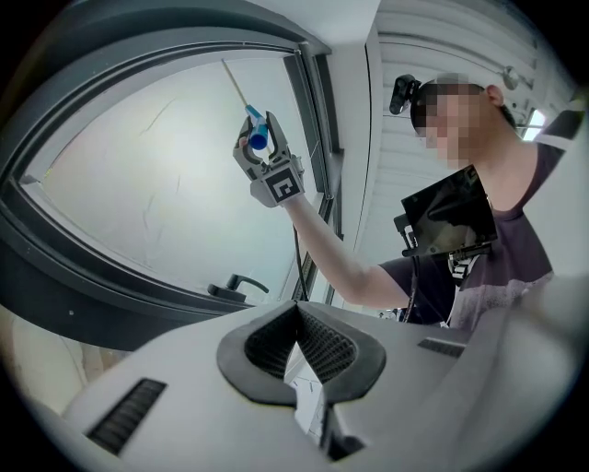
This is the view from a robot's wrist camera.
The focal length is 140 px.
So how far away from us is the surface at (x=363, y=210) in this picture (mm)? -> 1968 mm
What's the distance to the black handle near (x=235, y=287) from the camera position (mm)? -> 299 mm
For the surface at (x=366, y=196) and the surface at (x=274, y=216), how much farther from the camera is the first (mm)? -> 1239 mm
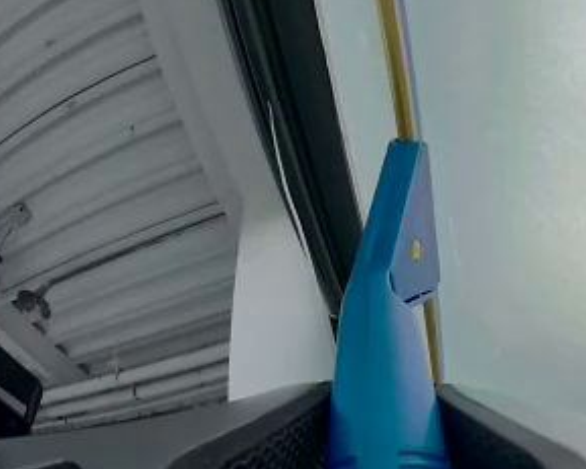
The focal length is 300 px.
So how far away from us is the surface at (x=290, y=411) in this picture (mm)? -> 76 mm
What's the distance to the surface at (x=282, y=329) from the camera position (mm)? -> 684 mm
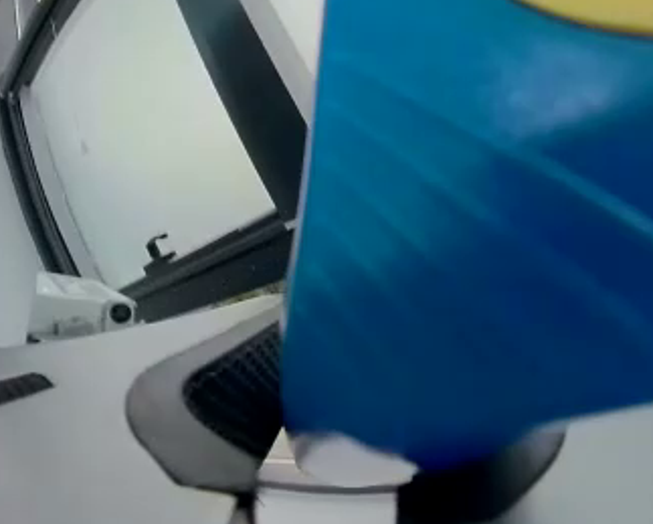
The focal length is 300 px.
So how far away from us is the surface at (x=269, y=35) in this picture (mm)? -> 335 mm
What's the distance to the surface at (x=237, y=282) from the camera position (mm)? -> 552 mm
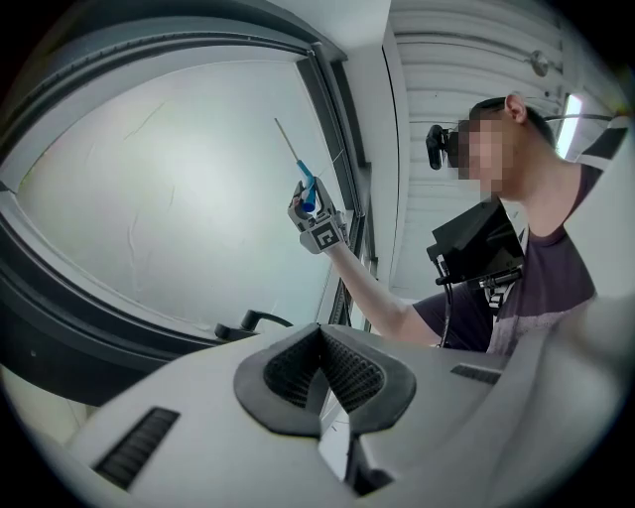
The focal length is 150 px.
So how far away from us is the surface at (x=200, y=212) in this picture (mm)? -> 193 mm
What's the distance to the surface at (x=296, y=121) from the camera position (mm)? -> 386 mm
